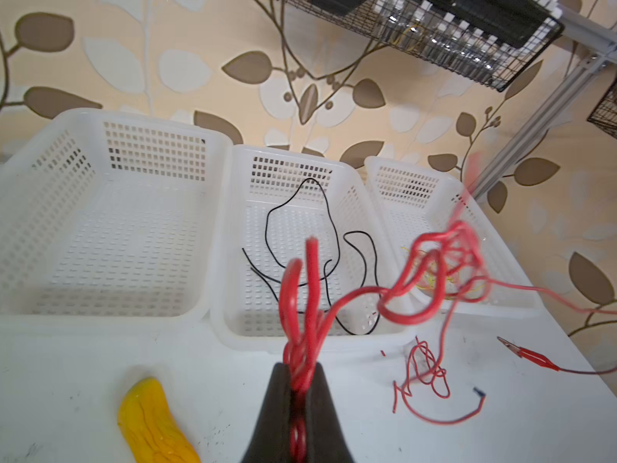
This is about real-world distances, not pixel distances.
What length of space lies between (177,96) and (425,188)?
1.892 feet

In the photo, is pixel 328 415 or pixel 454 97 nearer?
pixel 328 415

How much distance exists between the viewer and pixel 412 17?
0.310 meters

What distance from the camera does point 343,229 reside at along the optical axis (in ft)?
1.696

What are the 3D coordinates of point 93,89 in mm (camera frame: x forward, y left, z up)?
(410, 354, 218)

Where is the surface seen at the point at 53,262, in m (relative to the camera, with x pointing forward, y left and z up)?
(0.339, 0.350, -0.040)

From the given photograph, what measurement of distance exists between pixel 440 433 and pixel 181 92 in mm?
646

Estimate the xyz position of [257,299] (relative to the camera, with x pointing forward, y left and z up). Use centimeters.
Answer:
(40.0, 8.1, -10.0)

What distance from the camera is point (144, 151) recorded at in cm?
45.4

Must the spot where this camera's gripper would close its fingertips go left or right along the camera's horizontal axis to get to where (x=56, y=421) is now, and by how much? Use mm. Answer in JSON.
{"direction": "left", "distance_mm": 257}

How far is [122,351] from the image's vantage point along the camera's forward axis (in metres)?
0.310

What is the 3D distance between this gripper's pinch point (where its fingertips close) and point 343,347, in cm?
21.7

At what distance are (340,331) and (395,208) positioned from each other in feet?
1.199

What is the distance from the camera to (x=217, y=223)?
1.096ft

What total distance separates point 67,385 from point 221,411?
171 mm

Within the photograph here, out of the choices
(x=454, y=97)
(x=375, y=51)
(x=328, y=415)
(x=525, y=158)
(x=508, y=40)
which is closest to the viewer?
(x=328, y=415)

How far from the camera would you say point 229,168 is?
0.410 metres

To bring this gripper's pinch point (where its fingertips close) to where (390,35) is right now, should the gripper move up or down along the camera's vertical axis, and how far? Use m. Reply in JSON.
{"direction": "up", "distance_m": 0.273}

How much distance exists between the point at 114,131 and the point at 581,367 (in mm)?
967

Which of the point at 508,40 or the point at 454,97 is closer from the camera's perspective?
the point at 508,40

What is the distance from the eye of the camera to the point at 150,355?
1.036 ft

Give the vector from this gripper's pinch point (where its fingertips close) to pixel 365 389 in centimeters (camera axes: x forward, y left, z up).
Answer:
(28.2, -8.6, -16.2)

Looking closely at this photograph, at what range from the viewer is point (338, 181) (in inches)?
21.42

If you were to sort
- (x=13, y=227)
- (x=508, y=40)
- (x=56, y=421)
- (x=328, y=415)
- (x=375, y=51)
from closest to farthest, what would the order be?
(x=328, y=415) < (x=56, y=421) < (x=13, y=227) < (x=508, y=40) < (x=375, y=51)

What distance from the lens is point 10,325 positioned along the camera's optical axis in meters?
0.211

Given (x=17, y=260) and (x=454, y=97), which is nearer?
(x=17, y=260)

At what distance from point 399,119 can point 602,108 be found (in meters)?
0.337
